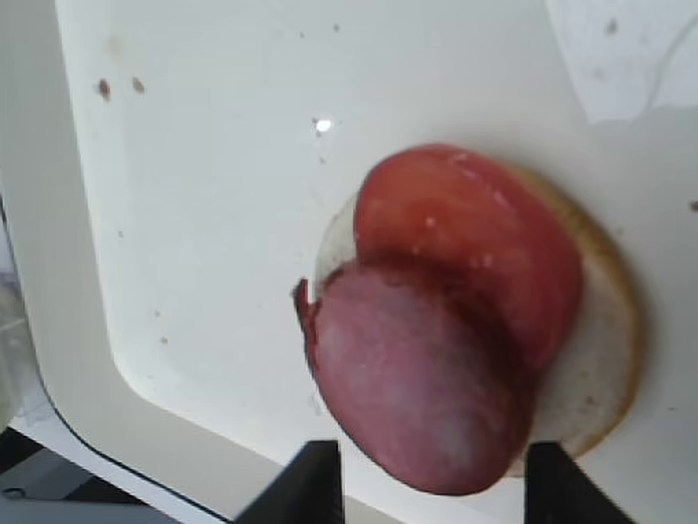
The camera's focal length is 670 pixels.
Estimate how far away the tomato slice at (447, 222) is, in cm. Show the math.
Actual size ≈ 5.2 cm
Edge pixels: (370, 174), (577, 304)
Apparent size = √((577 − 370)² + (304 − 174)²) = 244 px
Distance from the camera = focal length × actual size / apparent size = 670 × 5.2 / 244 = 14.3 cm
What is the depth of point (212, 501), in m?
0.24
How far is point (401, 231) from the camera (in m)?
0.15
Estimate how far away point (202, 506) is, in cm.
23.7
